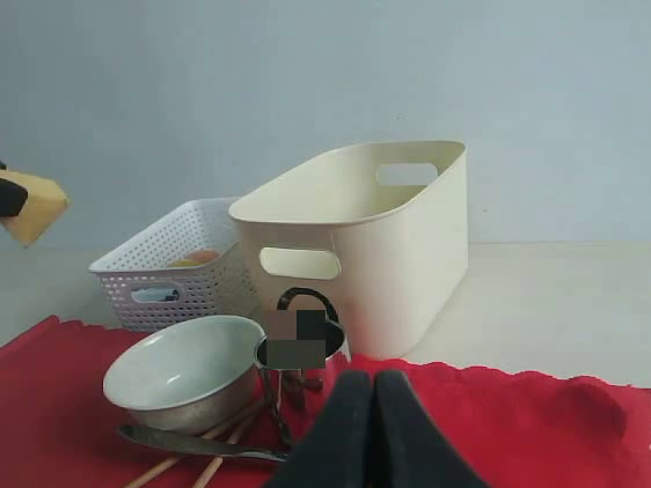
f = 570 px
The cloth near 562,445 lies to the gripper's right.
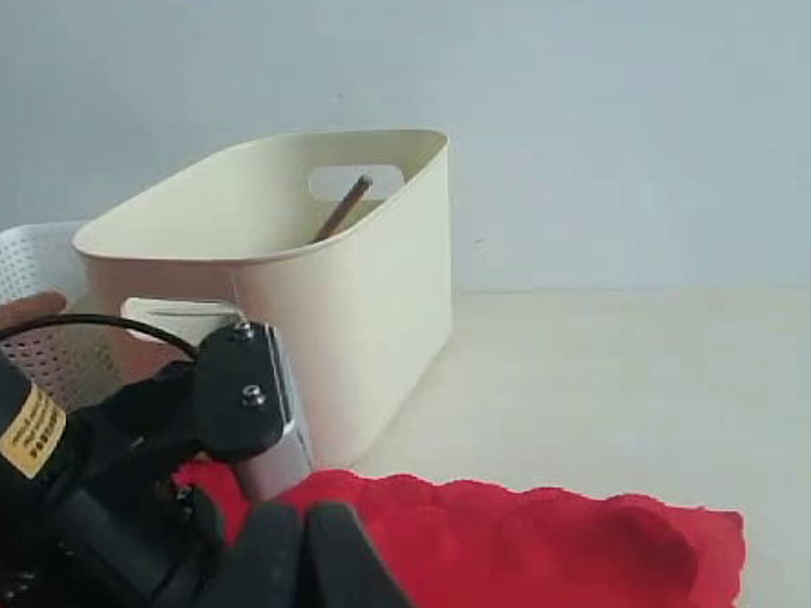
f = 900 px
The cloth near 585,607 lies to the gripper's right.
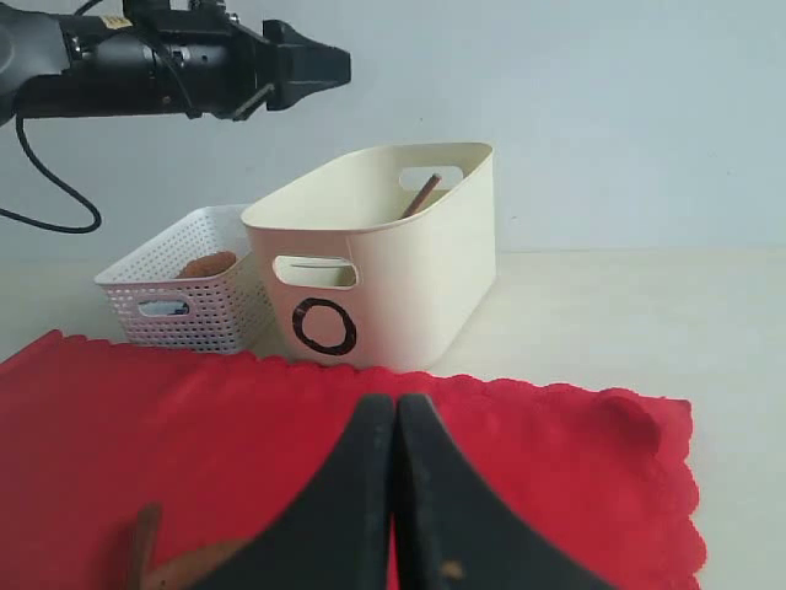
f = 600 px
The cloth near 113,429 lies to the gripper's left.
